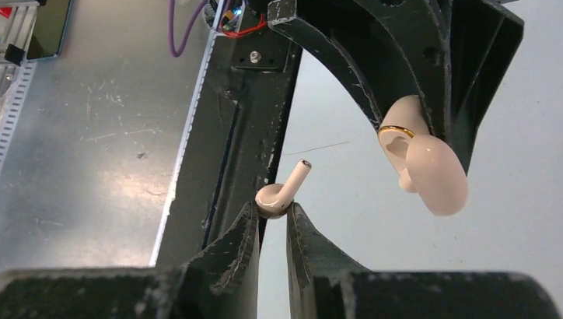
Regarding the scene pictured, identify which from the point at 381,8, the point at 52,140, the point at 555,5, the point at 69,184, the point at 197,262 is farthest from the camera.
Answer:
the point at 52,140

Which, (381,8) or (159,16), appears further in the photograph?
(159,16)

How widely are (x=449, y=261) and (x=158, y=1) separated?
1.696 ft

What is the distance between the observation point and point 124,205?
435 millimetres

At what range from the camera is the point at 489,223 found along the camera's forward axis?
0.304 meters

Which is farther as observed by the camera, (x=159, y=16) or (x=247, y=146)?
(x=159, y=16)

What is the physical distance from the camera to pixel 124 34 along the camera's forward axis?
514 mm

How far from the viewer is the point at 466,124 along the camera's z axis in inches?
6.69

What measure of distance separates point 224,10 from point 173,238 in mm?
309

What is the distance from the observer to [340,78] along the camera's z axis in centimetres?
17.5

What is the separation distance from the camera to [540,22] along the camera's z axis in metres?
0.332

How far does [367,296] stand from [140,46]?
544mm

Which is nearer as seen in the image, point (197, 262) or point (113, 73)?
point (197, 262)

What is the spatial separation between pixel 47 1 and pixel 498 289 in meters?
0.769

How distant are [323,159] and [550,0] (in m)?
0.269

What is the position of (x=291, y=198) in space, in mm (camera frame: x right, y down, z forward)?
(4, 16, 137)

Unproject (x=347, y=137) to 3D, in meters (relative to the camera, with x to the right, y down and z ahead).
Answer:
(0.072, -0.024, 0.366)

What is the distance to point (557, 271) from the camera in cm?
27.9

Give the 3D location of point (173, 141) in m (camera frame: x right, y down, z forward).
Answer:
(-0.141, -0.023, 0.434)

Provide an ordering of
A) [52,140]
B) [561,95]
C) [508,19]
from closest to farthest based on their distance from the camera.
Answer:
[508,19], [561,95], [52,140]

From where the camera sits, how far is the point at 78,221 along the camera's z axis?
0.454 metres

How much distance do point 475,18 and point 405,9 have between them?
55 millimetres

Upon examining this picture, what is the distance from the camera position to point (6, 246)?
48.8 cm
